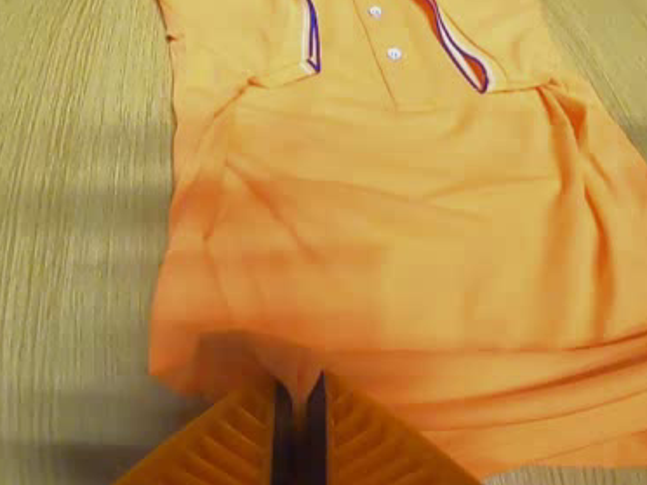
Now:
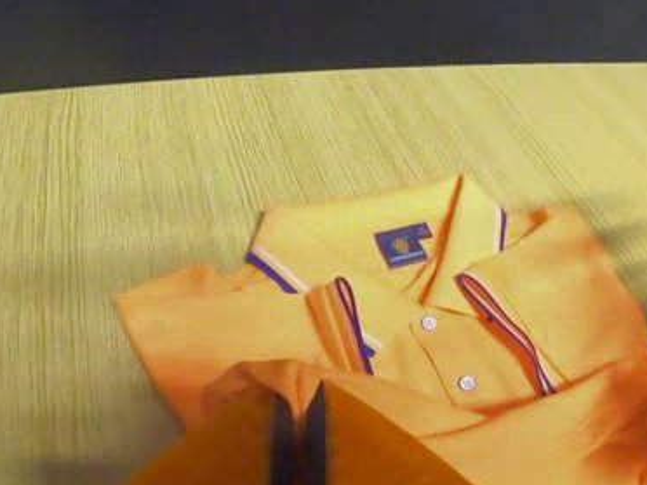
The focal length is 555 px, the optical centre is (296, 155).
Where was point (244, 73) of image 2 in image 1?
out of view
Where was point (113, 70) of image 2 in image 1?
out of view
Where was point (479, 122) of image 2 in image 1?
out of view
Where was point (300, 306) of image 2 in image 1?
out of view
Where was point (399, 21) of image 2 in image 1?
out of view
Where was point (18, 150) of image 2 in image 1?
out of view
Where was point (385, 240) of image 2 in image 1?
out of view
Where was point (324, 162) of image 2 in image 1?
out of view
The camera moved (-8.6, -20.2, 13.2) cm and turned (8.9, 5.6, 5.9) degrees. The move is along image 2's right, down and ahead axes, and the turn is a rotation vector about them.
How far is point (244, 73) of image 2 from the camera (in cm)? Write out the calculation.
Match in image 1: out of view, so can't triangulate
Estimated depth ≈ 45.8 cm
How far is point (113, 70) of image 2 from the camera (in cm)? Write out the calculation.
Match in image 1: out of view, so can't triangulate
Estimated depth ≈ 41.8 cm
